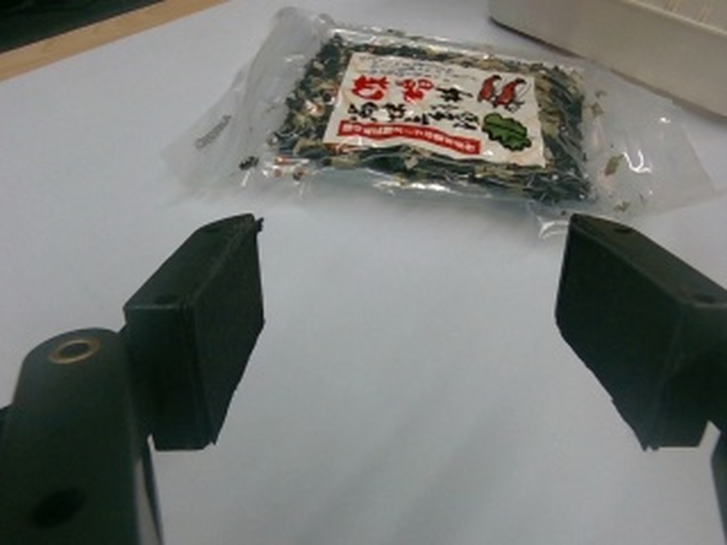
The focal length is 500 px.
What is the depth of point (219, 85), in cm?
31.9
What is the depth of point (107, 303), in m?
0.210
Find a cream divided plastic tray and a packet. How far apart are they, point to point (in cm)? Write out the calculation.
Cream divided plastic tray: at (721, 51), depth: about 29.5 cm
Packet: at (396, 112), depth: about 28.2 cm
Gap across the image: about 20.1 cm
Depth gap = 29.5 - 28.2 = 1.3 cm
Total distance = sqrt(gap across the image^2 + depth gap^2) = sqrt(20.1^2 + 1.3^2) = 20.1 cm
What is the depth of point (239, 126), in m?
0.279
